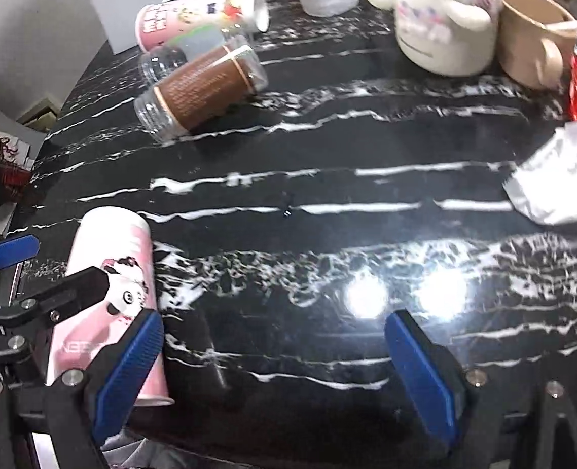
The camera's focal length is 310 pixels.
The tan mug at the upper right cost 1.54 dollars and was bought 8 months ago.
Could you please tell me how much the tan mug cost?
The tan mug cost 1.54 dollars.

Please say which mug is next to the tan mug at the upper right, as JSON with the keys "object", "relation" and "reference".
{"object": "white mug with a printed design", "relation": "next to", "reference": "tan mug"}

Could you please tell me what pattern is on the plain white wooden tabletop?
The tabletop is not plain white wood; it is black with white marble-like veins.

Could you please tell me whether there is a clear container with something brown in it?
Yes, a clear container with brown contents is lying towards the upper left.

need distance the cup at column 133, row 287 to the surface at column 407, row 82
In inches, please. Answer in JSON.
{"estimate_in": 10.9}

